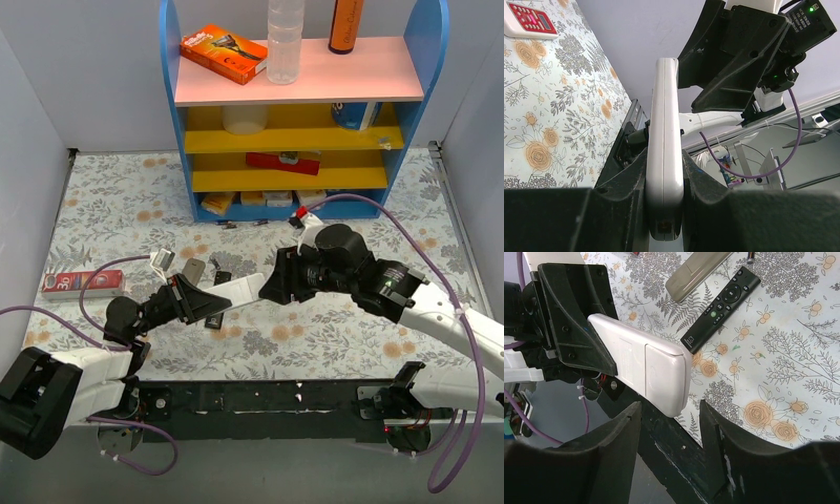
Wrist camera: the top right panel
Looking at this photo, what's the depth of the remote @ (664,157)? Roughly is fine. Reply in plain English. The z-distance from the camera to the remote @ (664,157) is 9 cm.
